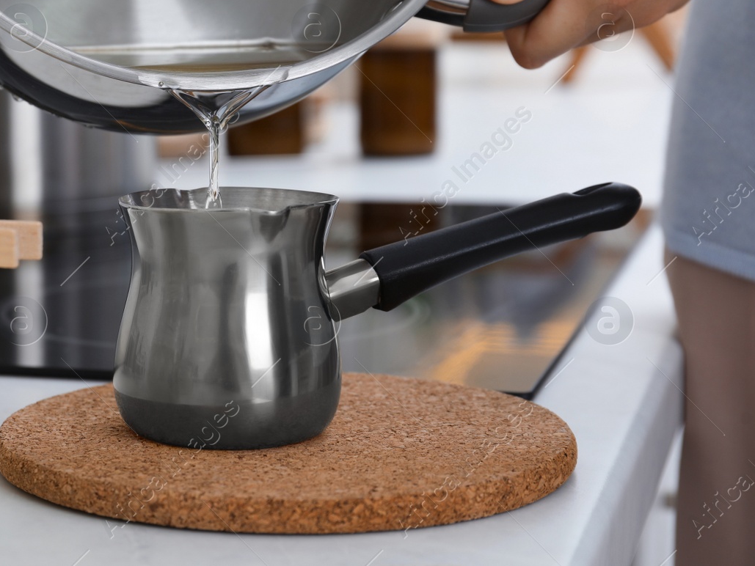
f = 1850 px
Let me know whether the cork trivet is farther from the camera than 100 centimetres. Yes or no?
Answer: no
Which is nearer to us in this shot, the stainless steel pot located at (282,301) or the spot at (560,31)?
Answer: It's the stainless steel pot located at (282,301).
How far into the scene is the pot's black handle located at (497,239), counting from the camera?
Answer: It's about 66 centimetres away.
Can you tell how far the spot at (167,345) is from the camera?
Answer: About 61 centimetres from the camera.
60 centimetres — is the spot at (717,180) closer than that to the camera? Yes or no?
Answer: no
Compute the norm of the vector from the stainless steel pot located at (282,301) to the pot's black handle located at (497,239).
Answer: It's about 10 centimetres.
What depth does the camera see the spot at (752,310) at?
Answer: That's 81 centimetres.
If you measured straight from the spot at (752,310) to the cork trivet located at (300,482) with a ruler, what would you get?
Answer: Roughly 32 centimetres.
